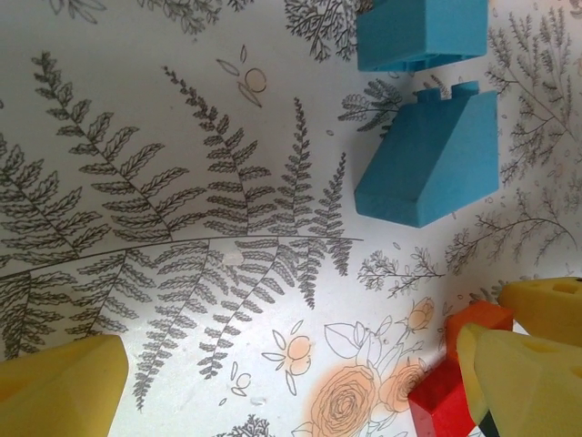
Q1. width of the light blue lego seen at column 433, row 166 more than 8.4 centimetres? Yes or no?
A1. no

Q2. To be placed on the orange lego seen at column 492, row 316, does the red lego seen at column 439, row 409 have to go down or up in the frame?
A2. up

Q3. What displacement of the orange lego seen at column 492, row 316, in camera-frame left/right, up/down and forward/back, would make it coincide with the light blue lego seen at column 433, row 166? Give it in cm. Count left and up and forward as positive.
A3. [+5.9, +6.9, -6.8]

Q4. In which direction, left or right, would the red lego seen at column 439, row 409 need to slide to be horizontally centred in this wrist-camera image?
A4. left

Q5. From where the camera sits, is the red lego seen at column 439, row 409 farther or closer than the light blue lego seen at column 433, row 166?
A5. farther

